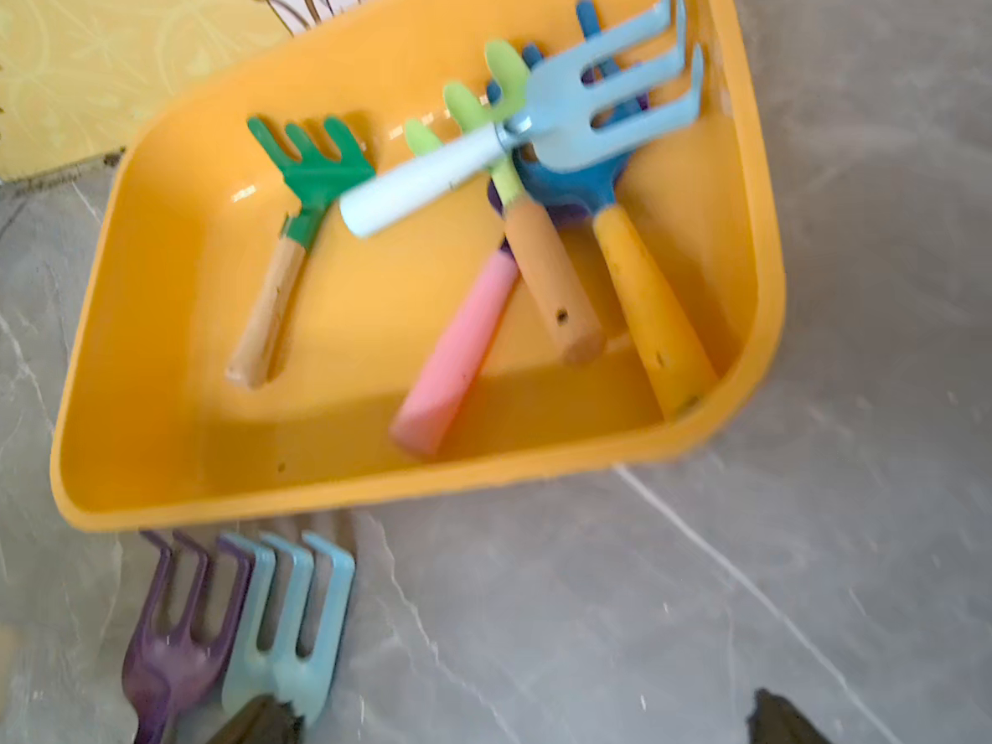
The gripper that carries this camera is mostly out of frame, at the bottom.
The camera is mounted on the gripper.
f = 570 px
<question>Test item: indicate whether the orange storage box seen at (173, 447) is located left or right of the gripper.</question>
<answer>left</answer>
<question>What forward distance along the gripper's pointing direction separates the fingertips from the orange storage box? Measure in inches. Roughly is fine. Just the number.</question>
<answer>9</answer>
